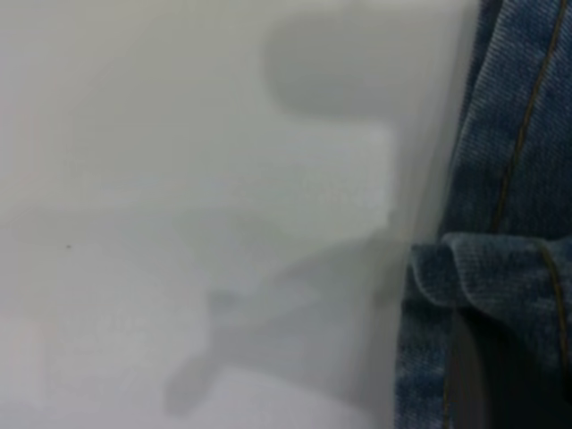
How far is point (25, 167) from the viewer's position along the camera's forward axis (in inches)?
10.41

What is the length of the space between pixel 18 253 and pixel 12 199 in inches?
1.03

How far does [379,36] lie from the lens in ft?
0.760

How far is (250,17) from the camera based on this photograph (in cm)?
24.1

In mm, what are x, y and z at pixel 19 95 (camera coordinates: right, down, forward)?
(-130, -60, 264)

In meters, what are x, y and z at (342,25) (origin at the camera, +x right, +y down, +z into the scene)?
(0.022, -0.083, 0.234)

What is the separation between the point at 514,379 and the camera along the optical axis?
0.312 ft

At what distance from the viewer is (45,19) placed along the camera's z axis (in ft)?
0.854

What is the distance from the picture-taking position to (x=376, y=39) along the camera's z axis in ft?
0.760

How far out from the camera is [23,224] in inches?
10.45

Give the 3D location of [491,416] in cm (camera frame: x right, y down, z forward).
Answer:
(3.0, 3.0, 8.4)

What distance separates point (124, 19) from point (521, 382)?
0.229 metres

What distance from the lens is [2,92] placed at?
266 millimetres

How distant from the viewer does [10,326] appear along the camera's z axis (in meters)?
0.269
